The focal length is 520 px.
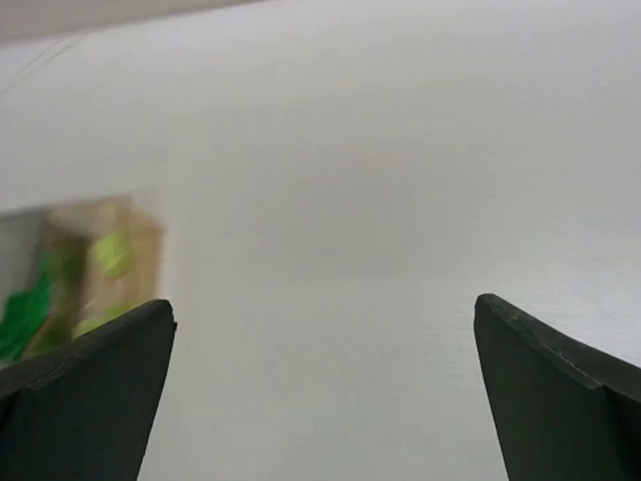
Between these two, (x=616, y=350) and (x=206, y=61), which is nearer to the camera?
(x=616, y=350)

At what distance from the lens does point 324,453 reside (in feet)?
1.291

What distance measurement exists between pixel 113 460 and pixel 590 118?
0.429 m

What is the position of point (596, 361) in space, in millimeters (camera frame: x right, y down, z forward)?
(50, 22, 91)

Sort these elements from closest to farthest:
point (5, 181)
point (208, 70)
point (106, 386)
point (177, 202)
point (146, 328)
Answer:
point (106, 386) → point (146, 328) → point (177, 202) → point (208, 70) → point (5, 181)

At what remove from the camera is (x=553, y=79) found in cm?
43.7

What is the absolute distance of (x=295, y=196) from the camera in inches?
18.60

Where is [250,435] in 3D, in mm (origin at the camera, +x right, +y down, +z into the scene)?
(-55, 154, 415)

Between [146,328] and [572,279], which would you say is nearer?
[146,328]

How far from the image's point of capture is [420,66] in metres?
0.478

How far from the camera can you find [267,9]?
1.822 ft

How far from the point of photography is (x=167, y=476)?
425mm

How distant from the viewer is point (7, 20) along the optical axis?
2.022 ft

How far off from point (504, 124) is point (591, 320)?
0.573 feet

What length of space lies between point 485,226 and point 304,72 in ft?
0.777

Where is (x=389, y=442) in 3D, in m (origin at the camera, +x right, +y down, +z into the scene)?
(0.051, 0.149, 0.382)

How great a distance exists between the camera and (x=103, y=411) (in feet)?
0.352

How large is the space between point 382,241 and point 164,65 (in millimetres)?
324

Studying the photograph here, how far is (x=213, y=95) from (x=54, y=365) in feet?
1.570

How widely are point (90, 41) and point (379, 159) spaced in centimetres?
39.7

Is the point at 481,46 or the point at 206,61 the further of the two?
the point at 206,61

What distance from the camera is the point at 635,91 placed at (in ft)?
1.353

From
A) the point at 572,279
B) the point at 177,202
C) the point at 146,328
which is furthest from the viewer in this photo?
the point at 177,202
